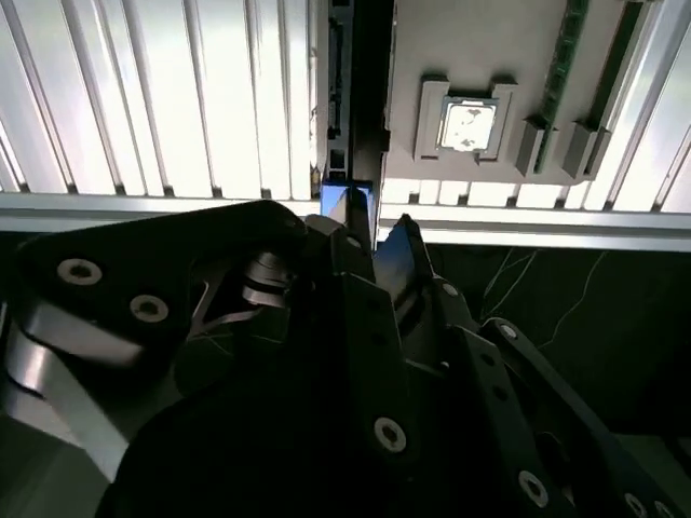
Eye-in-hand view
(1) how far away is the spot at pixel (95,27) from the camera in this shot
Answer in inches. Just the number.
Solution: 11.1
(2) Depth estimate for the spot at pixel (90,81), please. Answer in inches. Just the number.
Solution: 11.9
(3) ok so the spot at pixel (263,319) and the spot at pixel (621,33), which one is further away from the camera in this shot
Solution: spot at pixel (621,33)
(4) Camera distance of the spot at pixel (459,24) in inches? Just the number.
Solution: 10.6
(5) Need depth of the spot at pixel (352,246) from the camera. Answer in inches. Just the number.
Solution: 4.7
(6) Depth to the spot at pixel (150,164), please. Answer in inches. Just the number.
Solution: 13.2
